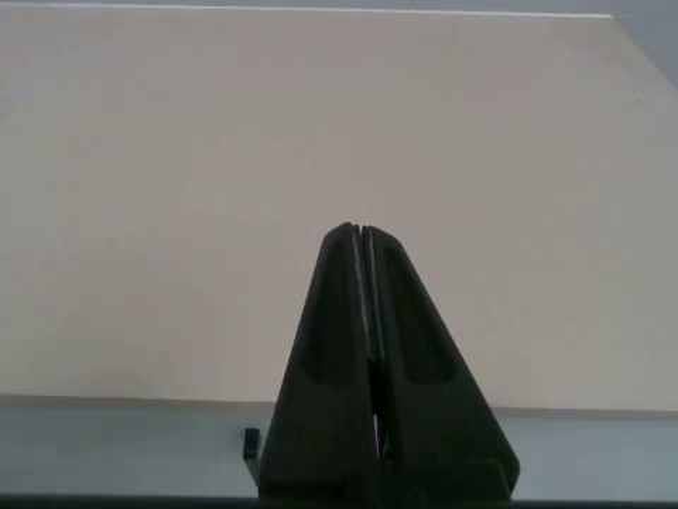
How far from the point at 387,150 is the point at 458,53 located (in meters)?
0.22

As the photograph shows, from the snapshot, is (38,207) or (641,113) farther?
(641,113)

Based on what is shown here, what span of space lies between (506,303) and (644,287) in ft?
0.37

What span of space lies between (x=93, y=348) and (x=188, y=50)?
0.40 m

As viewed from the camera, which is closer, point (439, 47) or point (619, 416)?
point (619, 416)

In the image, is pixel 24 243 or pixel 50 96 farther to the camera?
pixel 50 96

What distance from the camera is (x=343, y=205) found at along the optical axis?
1.326 feet

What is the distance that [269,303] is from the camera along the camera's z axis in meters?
0.34

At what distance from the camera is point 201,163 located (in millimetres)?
431

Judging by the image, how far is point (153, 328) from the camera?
322 mm

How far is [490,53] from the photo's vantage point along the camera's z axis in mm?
580

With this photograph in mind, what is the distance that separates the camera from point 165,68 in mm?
534

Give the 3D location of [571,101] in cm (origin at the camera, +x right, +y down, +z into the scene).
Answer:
(25.6, -17.0, 51.7)

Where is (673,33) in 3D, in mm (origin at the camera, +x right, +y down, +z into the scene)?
(502, -333, 707)

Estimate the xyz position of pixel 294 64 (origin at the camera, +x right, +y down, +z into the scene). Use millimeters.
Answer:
(-54, -227, 550)

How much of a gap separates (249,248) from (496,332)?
197 mm

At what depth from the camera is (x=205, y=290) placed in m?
0.34

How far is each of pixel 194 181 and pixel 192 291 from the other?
0.12 metres

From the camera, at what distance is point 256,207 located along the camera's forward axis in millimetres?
399

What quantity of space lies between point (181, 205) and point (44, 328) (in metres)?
0.14

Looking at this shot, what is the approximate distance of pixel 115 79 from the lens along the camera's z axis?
1.694ft
